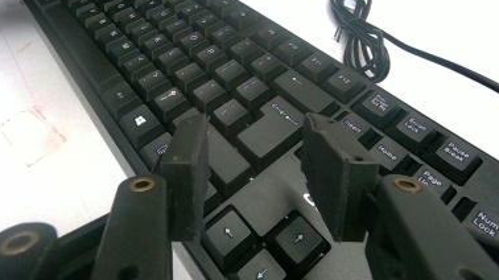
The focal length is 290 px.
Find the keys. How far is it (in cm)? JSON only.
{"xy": [215, 62], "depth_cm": 17.0}
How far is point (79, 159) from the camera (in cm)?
15.7
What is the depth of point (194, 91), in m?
0.155
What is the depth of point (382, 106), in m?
0.142
